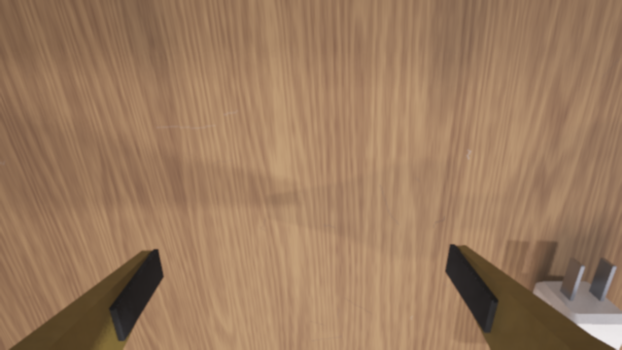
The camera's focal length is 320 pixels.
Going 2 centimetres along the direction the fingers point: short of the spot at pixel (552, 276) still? Yes.
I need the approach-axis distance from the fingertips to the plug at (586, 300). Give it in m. 0.018 metres.
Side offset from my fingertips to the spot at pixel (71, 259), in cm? 11.5 centimetres to the left.
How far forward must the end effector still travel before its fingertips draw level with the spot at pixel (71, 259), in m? 0.046 metres.
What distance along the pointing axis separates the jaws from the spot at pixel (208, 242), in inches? 1.7 inches.
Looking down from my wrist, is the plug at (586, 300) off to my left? No.
